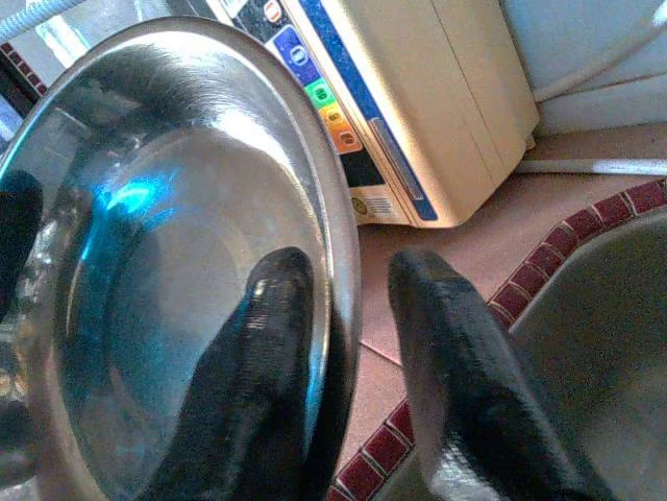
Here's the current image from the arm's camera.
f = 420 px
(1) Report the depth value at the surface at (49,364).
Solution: 17.1 cm
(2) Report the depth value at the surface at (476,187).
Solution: 31.0 cm
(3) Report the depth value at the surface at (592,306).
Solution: 27.7 cm
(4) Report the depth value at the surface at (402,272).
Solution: 9.0 cm
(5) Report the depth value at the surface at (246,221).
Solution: 14.4 cm
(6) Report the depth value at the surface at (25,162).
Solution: 16.5 cm
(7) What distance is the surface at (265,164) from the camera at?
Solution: 14.0 cm
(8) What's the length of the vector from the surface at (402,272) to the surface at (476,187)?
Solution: 24.3 cm
